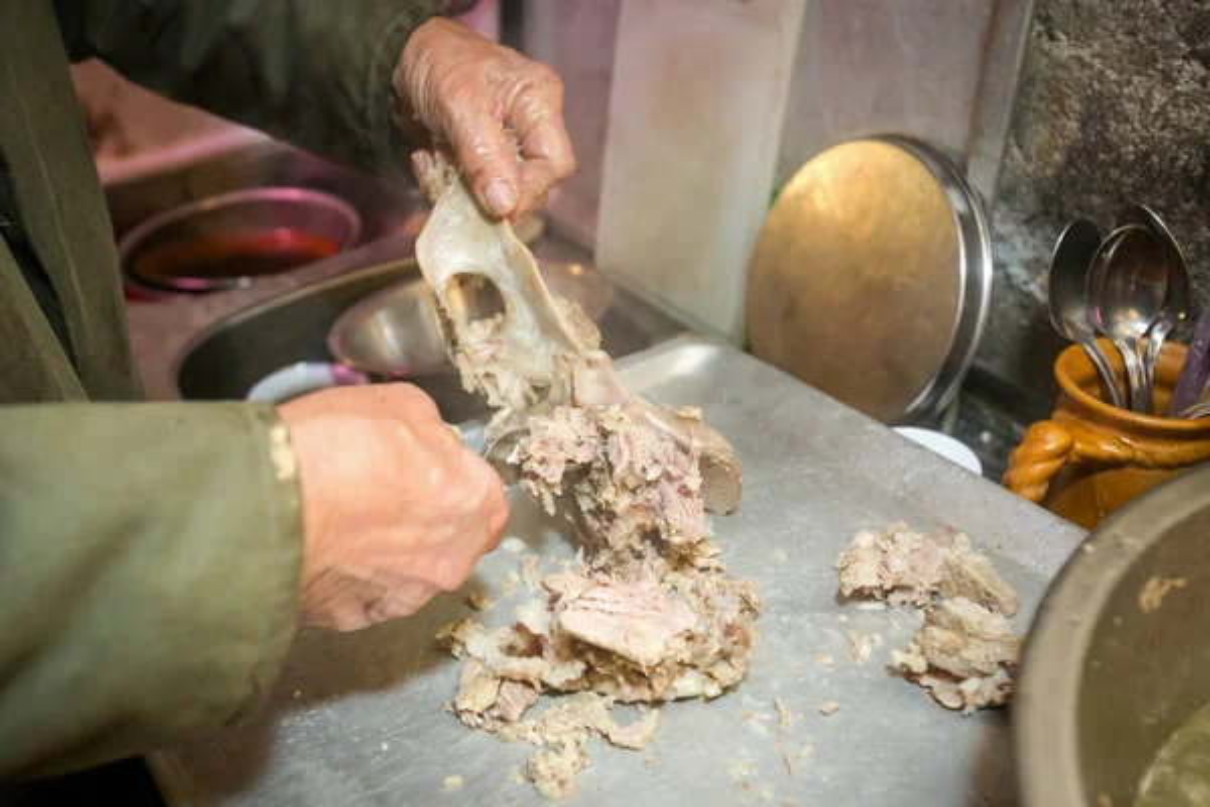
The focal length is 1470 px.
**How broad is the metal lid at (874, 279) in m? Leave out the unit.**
0.2

